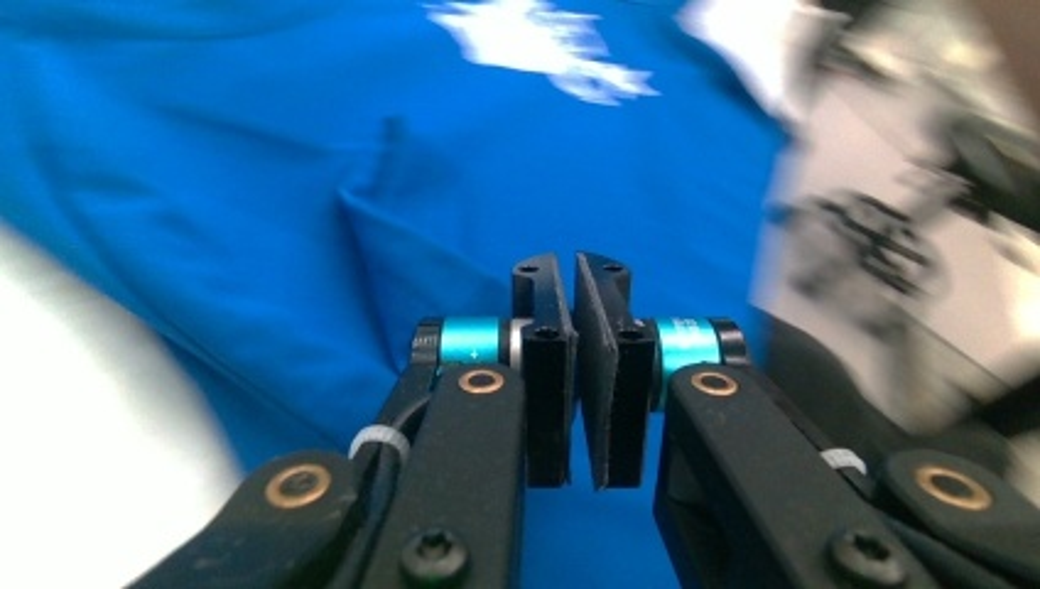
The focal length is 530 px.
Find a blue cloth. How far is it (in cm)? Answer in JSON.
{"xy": [293, 177], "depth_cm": 15.1}
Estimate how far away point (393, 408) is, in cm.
7.7
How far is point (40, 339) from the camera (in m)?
0.109
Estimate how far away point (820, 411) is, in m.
0.187
